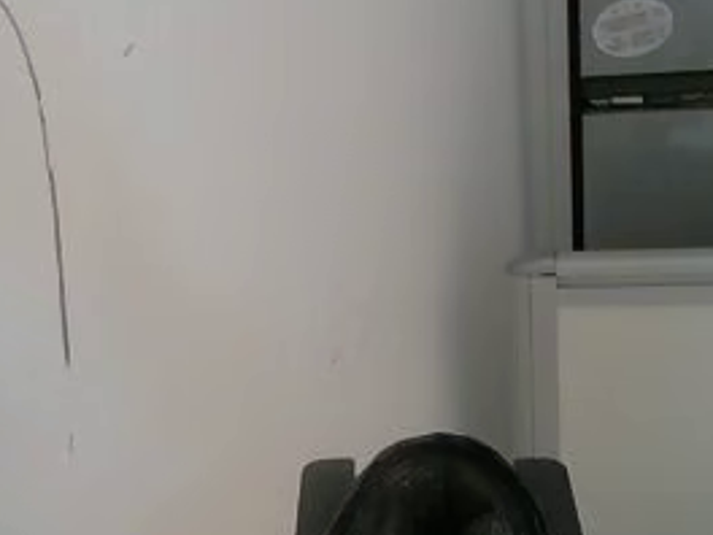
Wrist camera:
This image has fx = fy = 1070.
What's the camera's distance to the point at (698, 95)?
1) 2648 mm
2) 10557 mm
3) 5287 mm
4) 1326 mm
4
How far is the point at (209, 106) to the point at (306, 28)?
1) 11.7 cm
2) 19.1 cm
1
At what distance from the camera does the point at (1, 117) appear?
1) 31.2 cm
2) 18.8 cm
1
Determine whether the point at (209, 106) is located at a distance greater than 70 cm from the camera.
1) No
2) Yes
1
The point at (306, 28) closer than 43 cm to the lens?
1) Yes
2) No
2
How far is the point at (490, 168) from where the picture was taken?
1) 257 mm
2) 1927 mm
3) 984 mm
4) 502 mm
3
